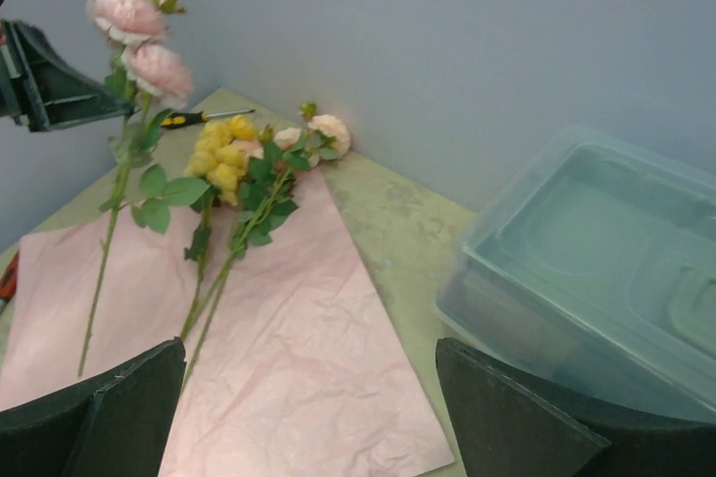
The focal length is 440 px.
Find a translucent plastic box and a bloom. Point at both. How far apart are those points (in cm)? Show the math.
Translucent plastic box: pixel (590, 290), depth ≈ 31.4 cm
Bloom: pixel (122, 12), depth ≈ 41.1 cm
Offset across the image ≈ 45.7 cm
Depth offset = 41.1 - 31.4 = 9.7 cm
Total distance = √(offset across the image² + depth offset²) = √(45.7² + 9.7²) = 46.7 cm
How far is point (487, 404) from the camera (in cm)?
10.4
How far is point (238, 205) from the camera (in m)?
0.703
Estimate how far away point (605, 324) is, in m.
0.301
